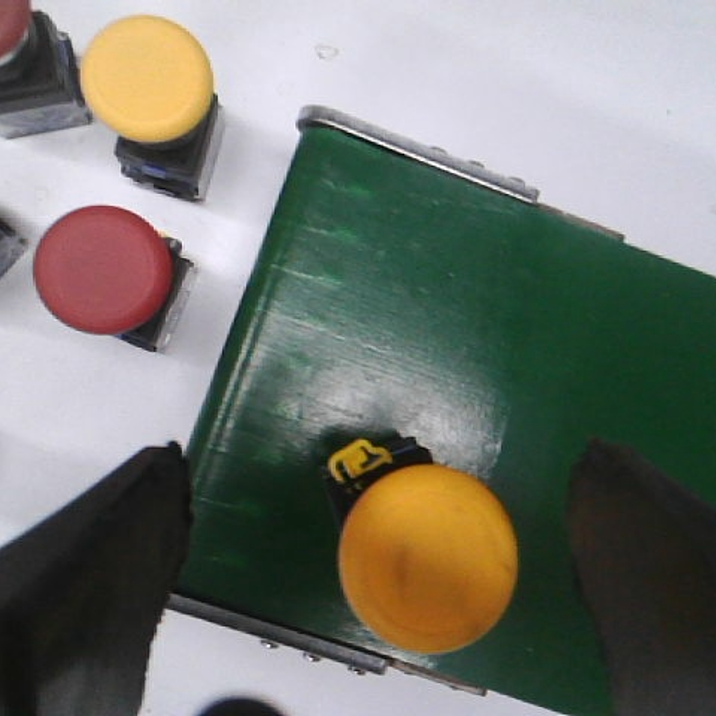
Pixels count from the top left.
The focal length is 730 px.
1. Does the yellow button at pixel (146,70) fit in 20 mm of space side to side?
No.
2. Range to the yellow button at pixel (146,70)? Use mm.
220 mm.
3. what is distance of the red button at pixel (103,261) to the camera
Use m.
0.215 m.
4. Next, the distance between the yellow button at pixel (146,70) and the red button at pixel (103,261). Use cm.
5.9 cm.
